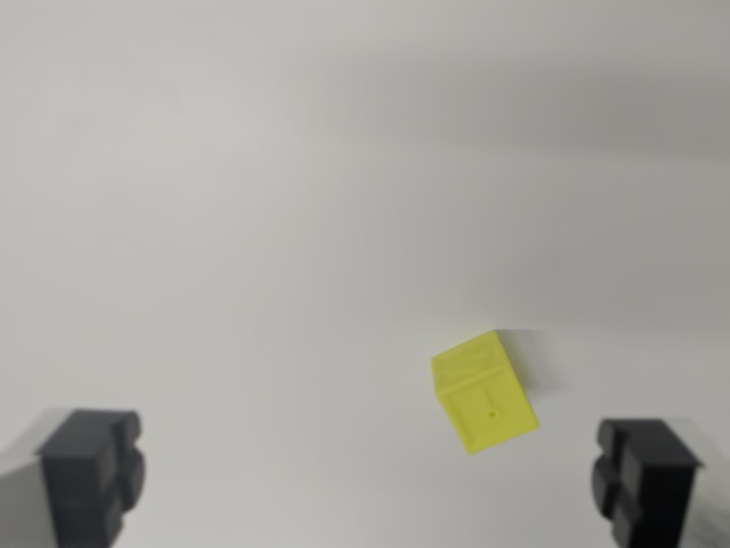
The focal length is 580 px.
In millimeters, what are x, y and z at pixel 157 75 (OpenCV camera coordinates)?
(-143, -132, 386)

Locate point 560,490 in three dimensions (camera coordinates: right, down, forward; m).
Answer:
(0.151, 0.173, 0.470)

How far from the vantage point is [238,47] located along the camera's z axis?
1.241ft

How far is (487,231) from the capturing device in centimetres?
40.7

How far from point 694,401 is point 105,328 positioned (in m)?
0.449

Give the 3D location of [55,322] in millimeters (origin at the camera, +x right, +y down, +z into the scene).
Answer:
(-240, 35, 439)

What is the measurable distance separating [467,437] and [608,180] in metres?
0.200

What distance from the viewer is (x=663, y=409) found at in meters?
0.443

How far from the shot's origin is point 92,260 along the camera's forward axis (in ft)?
1.392

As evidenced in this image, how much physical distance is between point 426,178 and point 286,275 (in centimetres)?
12.2

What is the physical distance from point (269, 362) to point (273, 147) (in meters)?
0.162

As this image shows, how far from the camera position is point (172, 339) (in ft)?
1.447

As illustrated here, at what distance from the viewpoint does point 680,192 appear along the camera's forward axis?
396mm

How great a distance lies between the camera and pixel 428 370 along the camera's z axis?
17.41 inches

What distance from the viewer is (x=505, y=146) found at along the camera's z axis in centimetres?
39.0

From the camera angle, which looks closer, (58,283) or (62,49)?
(62,49)

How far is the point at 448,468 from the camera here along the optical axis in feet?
1.532

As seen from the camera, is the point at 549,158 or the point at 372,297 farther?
the point at 372,297

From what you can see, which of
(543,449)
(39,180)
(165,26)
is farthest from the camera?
(543,449)

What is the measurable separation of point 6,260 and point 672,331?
19.30 inches

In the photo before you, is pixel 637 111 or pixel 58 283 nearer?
pixel 637 111

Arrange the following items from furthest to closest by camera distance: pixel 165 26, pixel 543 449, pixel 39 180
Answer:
pixel 543 449 → pixel 39 180 → pixel 165 26

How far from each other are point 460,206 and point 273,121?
14.0cm
